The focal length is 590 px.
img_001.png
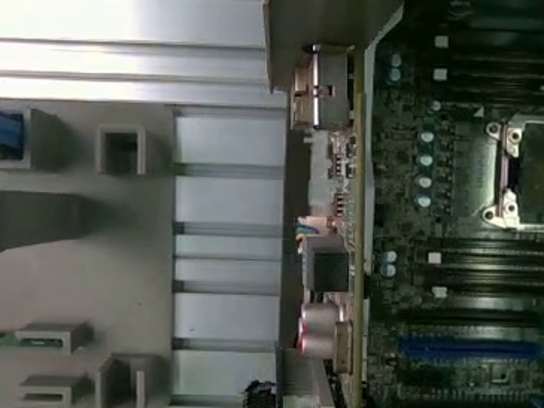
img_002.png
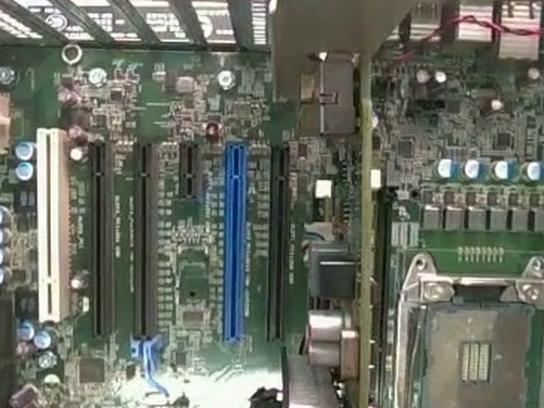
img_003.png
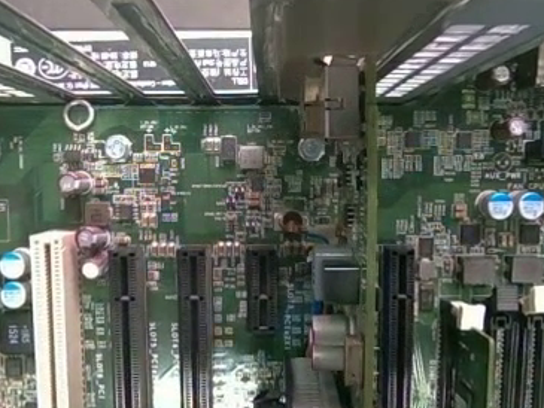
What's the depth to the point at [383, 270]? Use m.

Roughly 0.177m from the viewpoint.

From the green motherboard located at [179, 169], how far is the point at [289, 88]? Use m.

0.047m or so.

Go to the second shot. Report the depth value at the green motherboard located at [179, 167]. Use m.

0.265m or so.

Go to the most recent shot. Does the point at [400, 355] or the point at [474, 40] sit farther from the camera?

The point at [400, 355] is further away.

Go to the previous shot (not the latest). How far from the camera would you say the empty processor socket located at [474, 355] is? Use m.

Its depth is about 0.275m.

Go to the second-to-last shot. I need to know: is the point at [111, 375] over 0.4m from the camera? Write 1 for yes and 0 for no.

0

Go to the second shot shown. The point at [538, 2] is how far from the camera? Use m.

0.240m.

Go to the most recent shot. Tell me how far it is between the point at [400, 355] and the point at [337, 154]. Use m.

Best guess: 0.063m.

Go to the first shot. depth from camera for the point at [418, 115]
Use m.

Its depth is about 0.380m.

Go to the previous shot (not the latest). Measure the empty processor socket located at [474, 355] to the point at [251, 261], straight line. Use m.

My estimate is 0.116m.

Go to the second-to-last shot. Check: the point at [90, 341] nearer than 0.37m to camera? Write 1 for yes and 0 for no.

1

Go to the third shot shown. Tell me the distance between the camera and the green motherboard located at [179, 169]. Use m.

The green motherboard located at [179, 169] sits about 0.179m away.

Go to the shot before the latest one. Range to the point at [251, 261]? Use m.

About 0.273m.

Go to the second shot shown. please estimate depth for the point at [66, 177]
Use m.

Looks like 0.267m.

